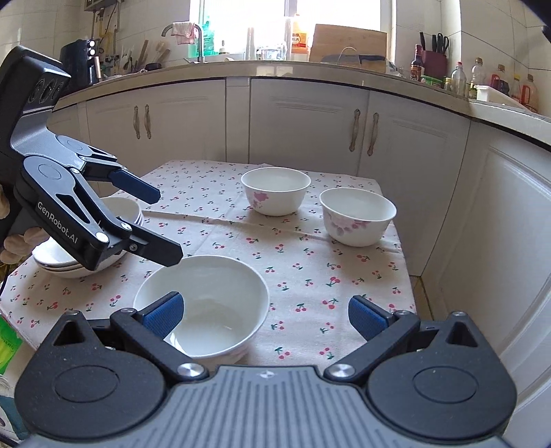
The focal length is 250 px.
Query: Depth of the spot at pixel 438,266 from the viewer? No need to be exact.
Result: roughly 82 centimeters
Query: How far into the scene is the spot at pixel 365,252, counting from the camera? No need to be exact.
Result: roughly 33 centimeters
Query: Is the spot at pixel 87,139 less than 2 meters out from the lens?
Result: yes
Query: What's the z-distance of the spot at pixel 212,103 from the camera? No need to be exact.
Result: roughly 79 centimeters
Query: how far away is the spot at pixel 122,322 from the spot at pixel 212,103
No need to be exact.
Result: roughly 88 centimeters
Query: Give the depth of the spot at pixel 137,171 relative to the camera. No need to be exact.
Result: roughly 102 centimeters
